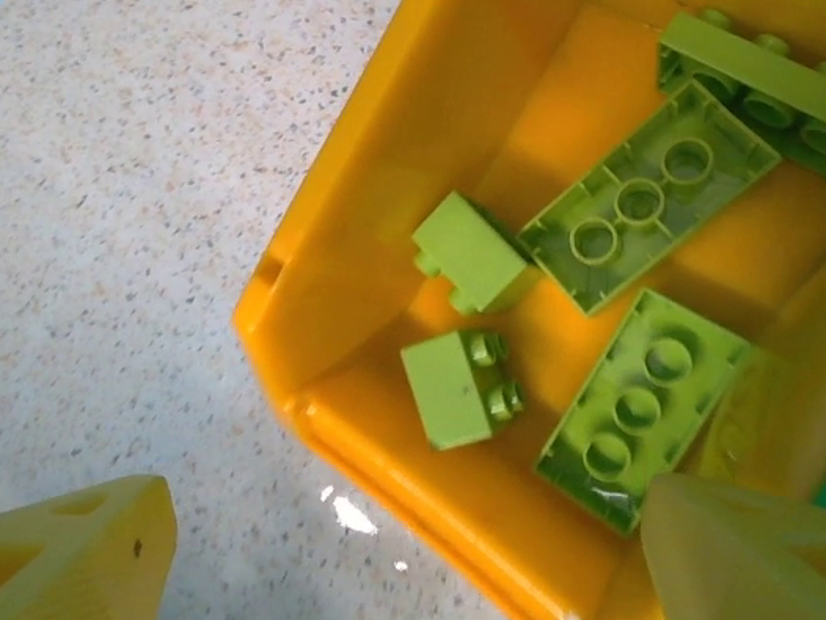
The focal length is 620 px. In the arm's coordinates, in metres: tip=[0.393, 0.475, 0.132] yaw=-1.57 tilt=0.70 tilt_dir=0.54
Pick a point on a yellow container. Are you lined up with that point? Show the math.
Yellow container: at (365, 240)
Spot straight below the gripper: (548, 424)
Offset right in the picture ≈ -0.038 m
Offset up in the picture ≈ 0.053 m
Picture right, in the arm's axes = (cos(yaw), sin(yaw)) = (cos(-1.57), sin(-1.57)) = (0.001, -1.000)
Picture up, in the arm's axes = (-sin(yaw), cos(yaw)) = (1.000, 0.001)
Move = offset right * picture right + offset up * picture up = -0.038 * (0.001, -1.000) + 0.053 * (1.000, 0.001) = (0.053, 0.038) m
Target = tip + move = (0.393, 0.475) + (0.053, 0.038) = (0.446, 0.513) m
Distance to move = sqrt(0.053^2 + 0.038^2) = 0.065 m
Lined up (within 0.02 m)? 0.065 >= 0.02, so no
